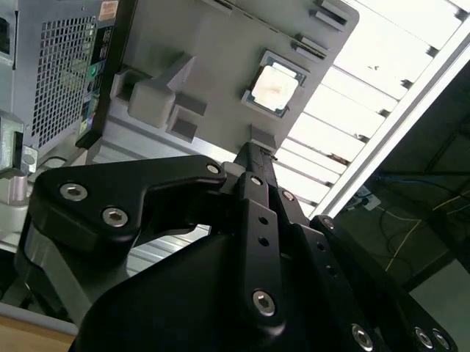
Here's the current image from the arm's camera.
**Question:** Is the cpu @ column 273, row 86 small enough across to fit a 3 inches opening? Answer yes or no.
**Answer:** yes

**Question:** How far does the camera sit from the tray @ column 220, row 44? I need it in inches.
**Answer:** Around 12.5 inches.

**Question:** Give the depth of the cpu @ column 273, row 86 relative to the camera. I need it in inches.
**Answer:** Close to 12.8 inches.

